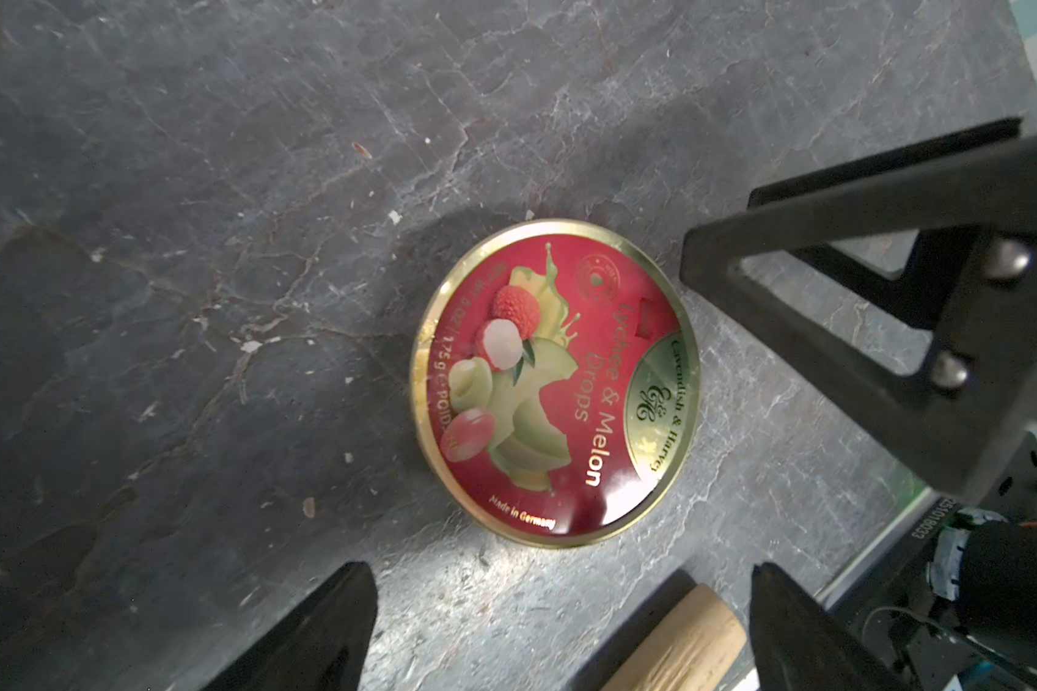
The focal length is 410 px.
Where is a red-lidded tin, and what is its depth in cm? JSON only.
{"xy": [556, 370], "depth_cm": 13.1}
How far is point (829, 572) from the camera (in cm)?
21.2
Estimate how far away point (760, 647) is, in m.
0.090
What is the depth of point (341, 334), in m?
0.147
